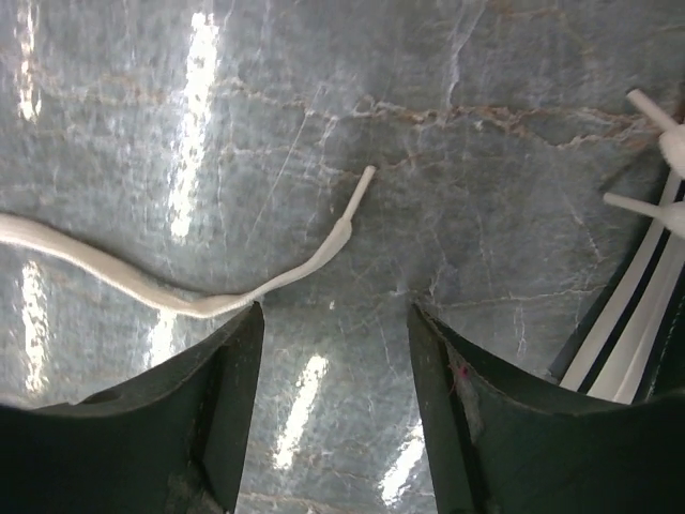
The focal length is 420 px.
what's the real distance point (468, 386) to point (463, 307)
About 6.9 centimeters
Estimate depth: point (252, 82).
About 12.1 centimeters
Kindly provide the distance between point (64, 386) and point (247, 377).
About 11.6 centimeters
what is distance of point (298, 405) to the camera
About 17.8 centimeters
Depth of point (64, 386) from the viewer?
About 18.7 centimeters
What's the camera-distance offset of point (414, 465) beyond point (463, 307)?
About 4.0 centimeters
For this image, determine the depth of point (247, 377).
About 12.6 centimeters
I want to know how far point (252, 82) is from point (298, 405).
About 12.7 centimeters
